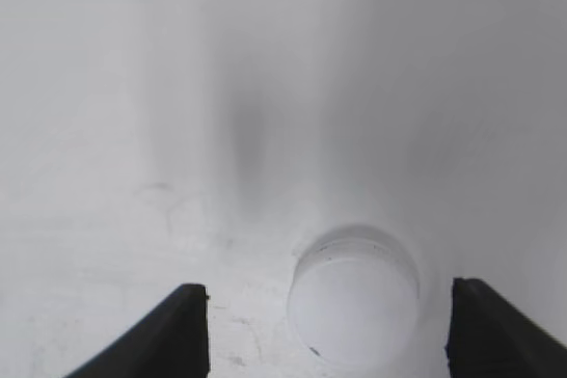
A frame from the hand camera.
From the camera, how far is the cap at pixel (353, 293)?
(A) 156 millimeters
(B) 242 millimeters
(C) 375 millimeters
A
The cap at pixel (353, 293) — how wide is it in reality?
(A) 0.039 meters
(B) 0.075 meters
A
